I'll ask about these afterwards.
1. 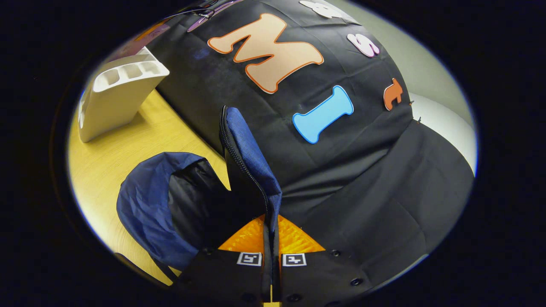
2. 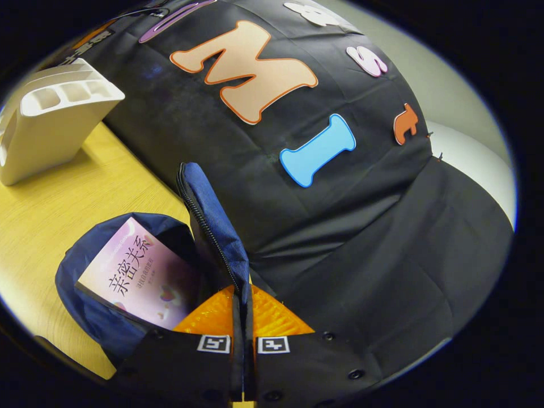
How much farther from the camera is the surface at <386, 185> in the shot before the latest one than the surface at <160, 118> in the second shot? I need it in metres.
0.200 m

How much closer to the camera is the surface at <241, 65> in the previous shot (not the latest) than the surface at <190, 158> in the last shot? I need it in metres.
0.121 m

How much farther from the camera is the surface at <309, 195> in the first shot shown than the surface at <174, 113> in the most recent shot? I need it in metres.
0.335 m

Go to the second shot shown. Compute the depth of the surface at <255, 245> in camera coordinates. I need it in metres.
0.719 m

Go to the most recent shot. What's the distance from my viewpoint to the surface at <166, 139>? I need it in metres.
0.461 m

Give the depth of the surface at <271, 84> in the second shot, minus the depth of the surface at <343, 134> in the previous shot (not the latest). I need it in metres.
-0.152 m

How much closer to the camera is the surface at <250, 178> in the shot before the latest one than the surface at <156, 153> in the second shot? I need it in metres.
0.361 m

